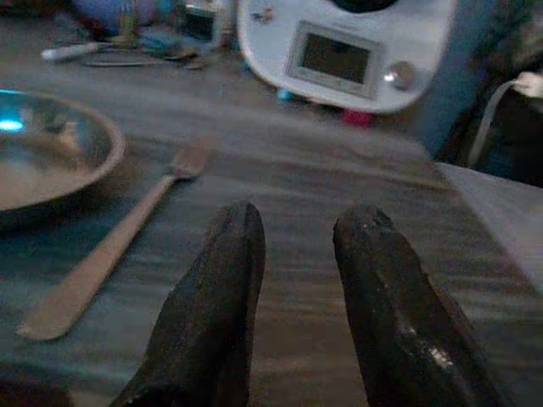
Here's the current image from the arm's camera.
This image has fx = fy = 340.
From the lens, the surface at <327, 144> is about 37.9 centimetres away.
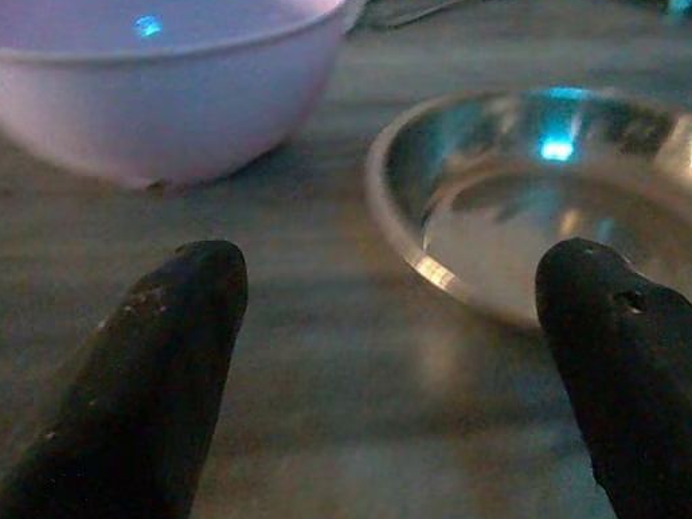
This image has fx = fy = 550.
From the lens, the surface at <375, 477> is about 12.4 centimetres away.
